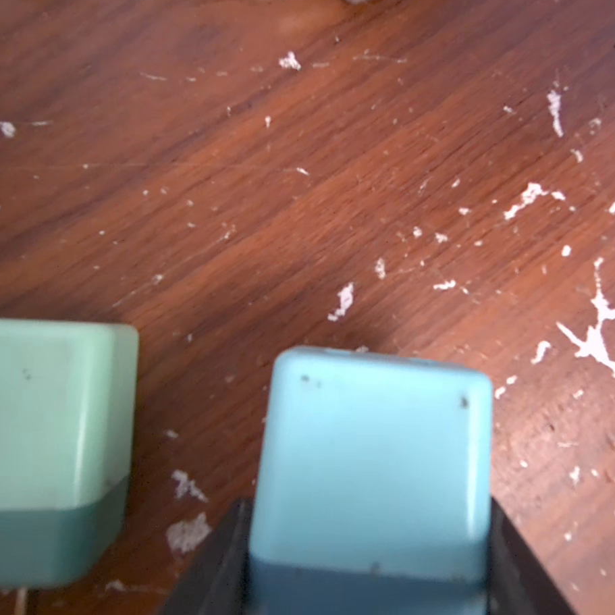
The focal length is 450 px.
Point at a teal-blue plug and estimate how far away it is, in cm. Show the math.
Pixel: (370, 437)
Edge pixels: (258, 481), (489, 481)
Size in pixels = 489 - 258 = 231 px
Actual size ≈ 3.9 cm
Depth = focal length * actual size / size in pixels = 450 * 3.9 / 231 = 7.6 cm
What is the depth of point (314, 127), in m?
0.12
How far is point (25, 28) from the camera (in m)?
0.12
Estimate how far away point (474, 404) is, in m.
0.08
